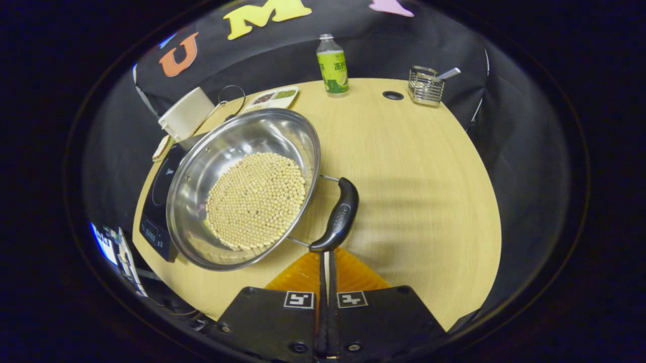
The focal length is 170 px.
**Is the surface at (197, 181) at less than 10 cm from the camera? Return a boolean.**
False

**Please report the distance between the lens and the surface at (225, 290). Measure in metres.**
0.170 m

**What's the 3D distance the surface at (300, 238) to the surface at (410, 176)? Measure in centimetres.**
18.5 cm

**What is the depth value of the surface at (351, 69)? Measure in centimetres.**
48.5 cm

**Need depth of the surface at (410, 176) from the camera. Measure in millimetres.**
218 mm

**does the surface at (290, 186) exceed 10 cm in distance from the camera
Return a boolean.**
True

